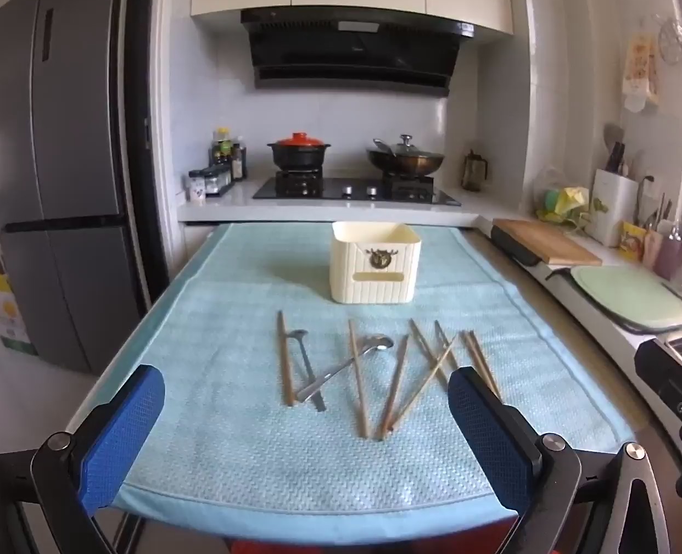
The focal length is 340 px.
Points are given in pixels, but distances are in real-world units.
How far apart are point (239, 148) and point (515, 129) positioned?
1.204 metres

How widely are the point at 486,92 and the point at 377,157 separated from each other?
27.85 inches

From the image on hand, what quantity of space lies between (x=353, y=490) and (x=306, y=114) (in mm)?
1527

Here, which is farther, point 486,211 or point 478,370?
point 486,211

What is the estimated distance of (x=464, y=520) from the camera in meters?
0.278

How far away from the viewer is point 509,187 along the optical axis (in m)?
1.249

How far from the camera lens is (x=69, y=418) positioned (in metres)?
1.031

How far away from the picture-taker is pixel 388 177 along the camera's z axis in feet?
4.376

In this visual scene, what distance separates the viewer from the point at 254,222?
1078 mm

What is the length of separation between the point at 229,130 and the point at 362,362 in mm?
1350

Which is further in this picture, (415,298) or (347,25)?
(347,25)

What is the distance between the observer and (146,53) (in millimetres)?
738

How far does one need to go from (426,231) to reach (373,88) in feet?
2.710

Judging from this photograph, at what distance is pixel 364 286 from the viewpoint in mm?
635

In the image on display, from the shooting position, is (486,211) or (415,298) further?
(486,211)

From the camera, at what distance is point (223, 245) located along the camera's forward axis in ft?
2.936

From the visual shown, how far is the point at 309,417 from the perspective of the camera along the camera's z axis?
0.395 meters

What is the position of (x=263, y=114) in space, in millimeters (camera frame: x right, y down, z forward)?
(-350, -769, 1440)

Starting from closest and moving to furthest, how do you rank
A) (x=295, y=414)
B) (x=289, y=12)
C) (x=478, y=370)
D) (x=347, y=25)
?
(x=295, y=414) → (x=478, y=370) → (x=289, y=12) → (x=347, y=25)

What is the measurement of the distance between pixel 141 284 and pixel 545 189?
60.25 inches

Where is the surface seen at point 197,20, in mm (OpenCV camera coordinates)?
(-531, -1015, 957)

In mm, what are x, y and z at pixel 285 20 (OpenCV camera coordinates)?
(-175, -932, 962)

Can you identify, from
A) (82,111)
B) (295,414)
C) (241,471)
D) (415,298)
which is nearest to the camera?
(241,471)
